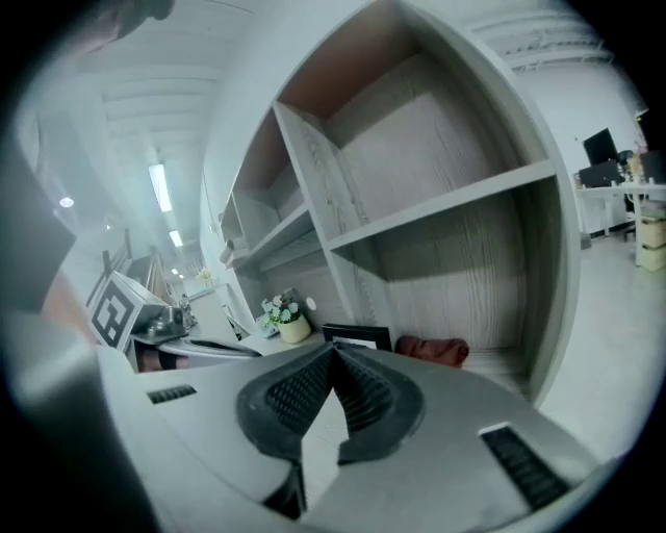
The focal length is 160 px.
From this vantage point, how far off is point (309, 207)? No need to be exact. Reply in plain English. About 8 in from the camera.
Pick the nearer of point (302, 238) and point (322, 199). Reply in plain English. Point (322, 199), it seems.
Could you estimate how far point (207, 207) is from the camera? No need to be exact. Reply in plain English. It's roughly 61 in from the lens.
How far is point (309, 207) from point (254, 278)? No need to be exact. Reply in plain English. approx 25 in
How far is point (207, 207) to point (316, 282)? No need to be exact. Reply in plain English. Looks like 77 in.
